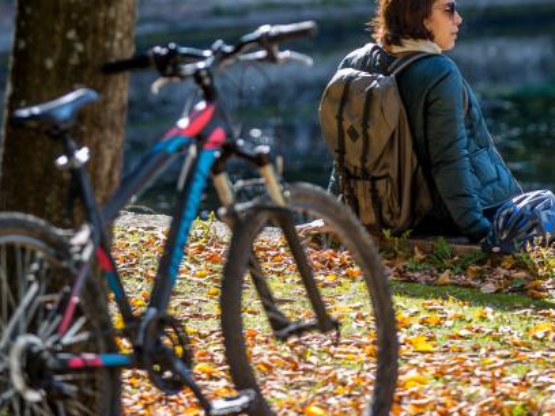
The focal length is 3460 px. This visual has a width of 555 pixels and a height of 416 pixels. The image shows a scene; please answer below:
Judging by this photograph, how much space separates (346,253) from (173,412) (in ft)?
5.78

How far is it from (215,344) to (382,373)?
2.64 metres

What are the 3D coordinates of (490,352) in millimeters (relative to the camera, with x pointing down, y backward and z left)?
(521, -12456, -766)

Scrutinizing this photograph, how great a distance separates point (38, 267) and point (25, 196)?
1005 millimetres

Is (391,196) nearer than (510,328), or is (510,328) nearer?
(510,328)

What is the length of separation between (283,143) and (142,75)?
14.0 metres

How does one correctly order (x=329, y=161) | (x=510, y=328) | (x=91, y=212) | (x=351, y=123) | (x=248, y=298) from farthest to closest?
(x=329, y=161)
(x=351, y=123)
(x=510, y=328)
(x=248, y=298)
(x=91, y=212)

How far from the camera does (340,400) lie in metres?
10.6

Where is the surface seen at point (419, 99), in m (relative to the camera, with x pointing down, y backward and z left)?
(-0.49, -15.62, -0.64)

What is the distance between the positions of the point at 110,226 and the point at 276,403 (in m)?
1.52

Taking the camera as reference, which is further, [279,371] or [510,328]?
[510,328]

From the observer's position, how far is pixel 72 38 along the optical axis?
32.2 feet

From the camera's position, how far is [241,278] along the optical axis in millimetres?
9545

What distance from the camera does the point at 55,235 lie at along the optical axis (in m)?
8.98

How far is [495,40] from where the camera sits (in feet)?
207

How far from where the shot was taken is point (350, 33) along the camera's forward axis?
209 ft

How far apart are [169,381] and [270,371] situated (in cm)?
148

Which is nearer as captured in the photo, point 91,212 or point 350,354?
point 91,212

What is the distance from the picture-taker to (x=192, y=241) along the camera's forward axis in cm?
1654

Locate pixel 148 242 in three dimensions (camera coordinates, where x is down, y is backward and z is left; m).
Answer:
(0.17, -16.48, 0.61)

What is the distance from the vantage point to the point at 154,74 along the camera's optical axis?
55.2 metres

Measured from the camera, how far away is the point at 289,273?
415 inches

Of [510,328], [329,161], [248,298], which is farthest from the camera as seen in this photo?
[329,161]
